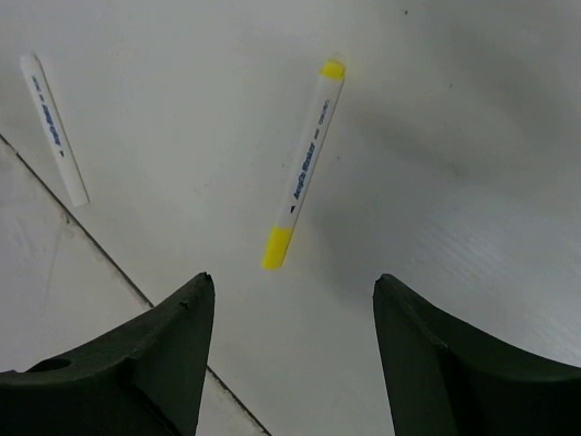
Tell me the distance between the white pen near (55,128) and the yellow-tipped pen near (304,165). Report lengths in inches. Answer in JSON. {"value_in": 8.9}
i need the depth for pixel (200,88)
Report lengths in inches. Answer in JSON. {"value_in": 10.1}
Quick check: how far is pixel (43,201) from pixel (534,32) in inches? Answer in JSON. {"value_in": 15.2}
